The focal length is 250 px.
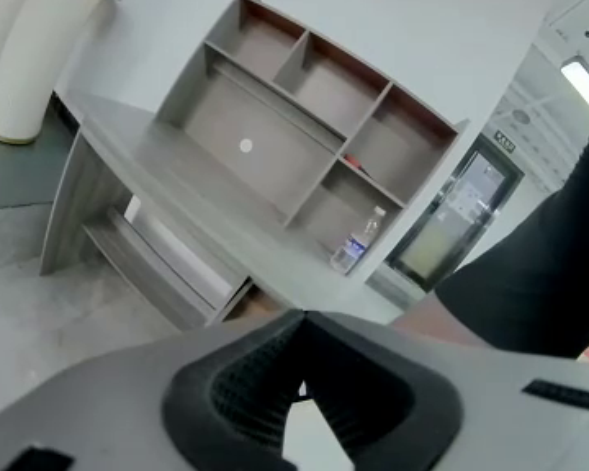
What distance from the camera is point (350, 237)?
72.2cm

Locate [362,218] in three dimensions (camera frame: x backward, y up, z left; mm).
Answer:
(-820, 56, -231)

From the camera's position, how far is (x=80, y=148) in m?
0.568

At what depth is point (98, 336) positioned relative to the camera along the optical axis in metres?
0.779

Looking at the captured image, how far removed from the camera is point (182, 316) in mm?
822

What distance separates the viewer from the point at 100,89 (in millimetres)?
938

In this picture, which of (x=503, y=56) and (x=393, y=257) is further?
(x=393, y=257)

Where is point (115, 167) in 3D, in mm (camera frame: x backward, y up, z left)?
(-496, 147, 425)

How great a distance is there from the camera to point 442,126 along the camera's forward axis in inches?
24.17

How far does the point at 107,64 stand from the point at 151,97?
41.5cm

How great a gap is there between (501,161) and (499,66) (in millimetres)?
3192

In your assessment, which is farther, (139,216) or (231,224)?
(139,216)

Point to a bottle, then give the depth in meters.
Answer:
(349,242), 0.719 meters

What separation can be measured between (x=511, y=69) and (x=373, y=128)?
59.7 centimetres

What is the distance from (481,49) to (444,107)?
0.288m

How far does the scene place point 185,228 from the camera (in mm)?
479

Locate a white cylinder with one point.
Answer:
[43, 44]

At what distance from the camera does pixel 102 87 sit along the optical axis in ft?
3.065

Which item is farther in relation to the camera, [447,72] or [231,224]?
[447,72]
